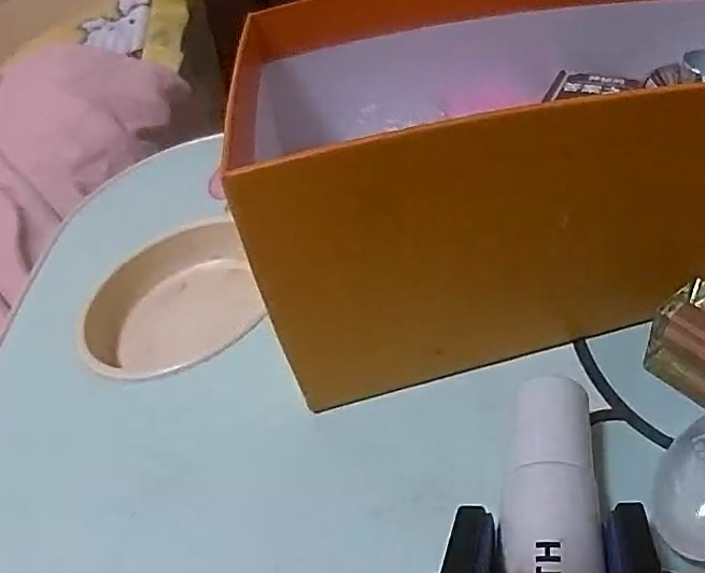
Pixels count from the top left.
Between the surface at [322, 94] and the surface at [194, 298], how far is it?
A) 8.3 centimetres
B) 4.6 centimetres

A) 8.3 centimetres

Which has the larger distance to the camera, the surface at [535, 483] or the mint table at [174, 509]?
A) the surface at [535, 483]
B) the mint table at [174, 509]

B) the mint table at [174, 509]

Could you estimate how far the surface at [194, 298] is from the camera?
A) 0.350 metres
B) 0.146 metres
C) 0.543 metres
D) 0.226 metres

D) 0.226 metres

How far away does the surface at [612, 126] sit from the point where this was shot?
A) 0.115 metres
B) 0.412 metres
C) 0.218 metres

A) 0.115 metres

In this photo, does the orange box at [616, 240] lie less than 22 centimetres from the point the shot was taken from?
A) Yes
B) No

A) Yes

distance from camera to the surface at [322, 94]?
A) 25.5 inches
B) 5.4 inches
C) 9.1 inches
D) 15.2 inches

C) 9.1 inches

